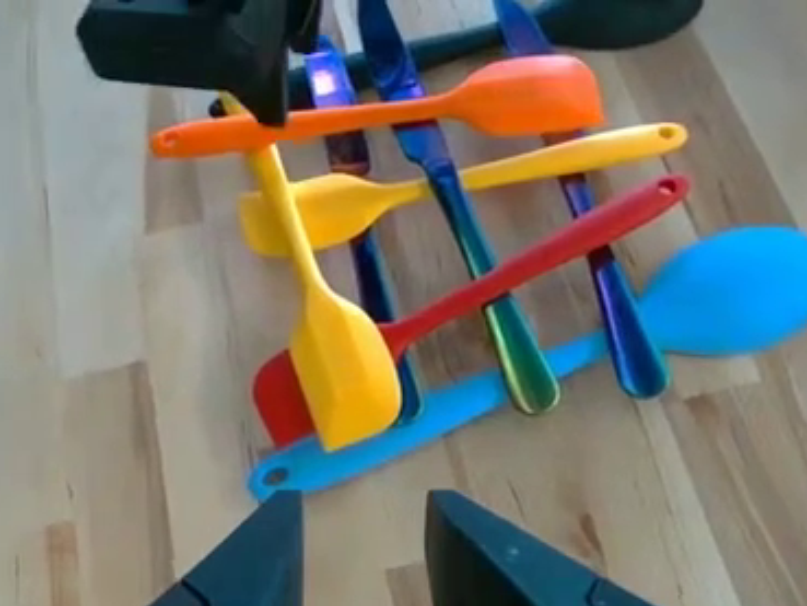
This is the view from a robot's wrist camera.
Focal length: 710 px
**answer left or right: which way must the orange utensil located at (528, 95) move to be horizontally centred in the image?**
left

**Compared to the blue spoon located at (738, 294), does the yellow spatula located at (344, 362) lie to the left or the right in this wrist-camera image?**
left

**With the yellow spatula located at (344, 362) as the fixed target, is the orange utensil located at (528, 95) moved down or up in the image?**
down

